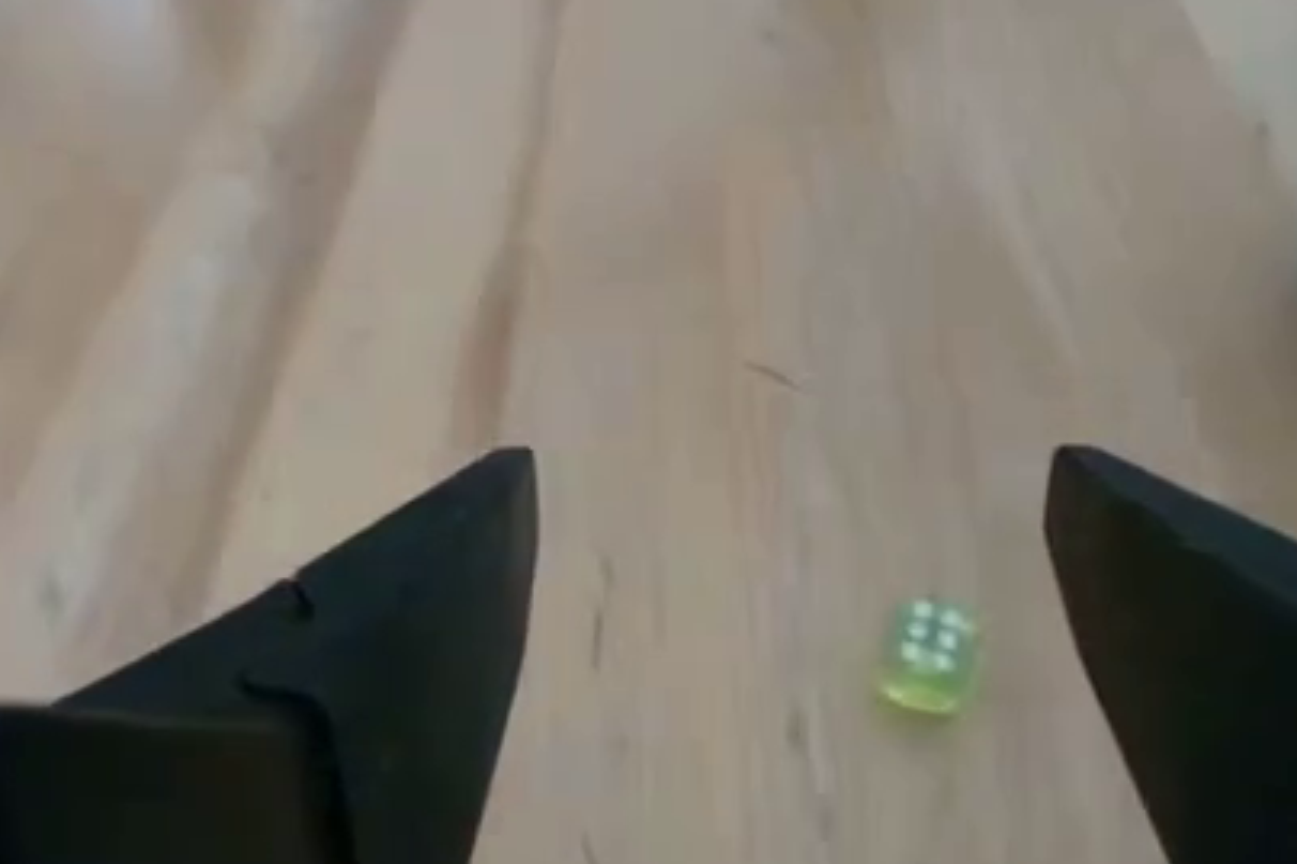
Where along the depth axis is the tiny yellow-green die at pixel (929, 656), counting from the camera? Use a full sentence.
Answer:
In this image, the depth of the tiny yellow-green die at pixel (929, 656) is roughly 17 cm.
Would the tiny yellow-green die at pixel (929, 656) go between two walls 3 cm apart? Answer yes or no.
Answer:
yes
